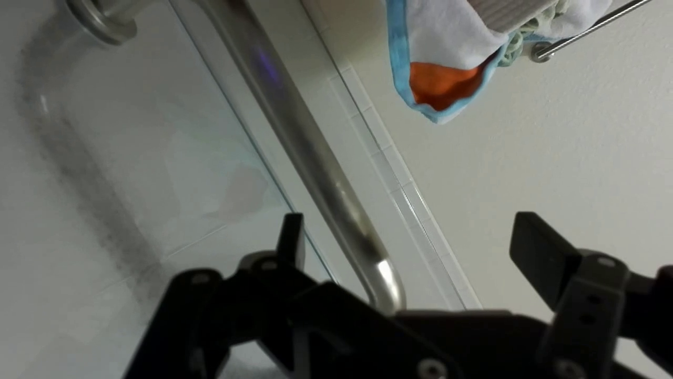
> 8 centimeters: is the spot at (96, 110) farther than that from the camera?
Yes.
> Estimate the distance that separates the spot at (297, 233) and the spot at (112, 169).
About 12.3 centimeters, straight-line.
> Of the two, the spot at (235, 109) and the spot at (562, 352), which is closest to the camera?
The spot at (562, 352), it seems.
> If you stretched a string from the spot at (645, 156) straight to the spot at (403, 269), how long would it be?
The distance is about 65.0 centimeters.
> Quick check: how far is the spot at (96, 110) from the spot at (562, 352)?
roughly 21.8 centimeters
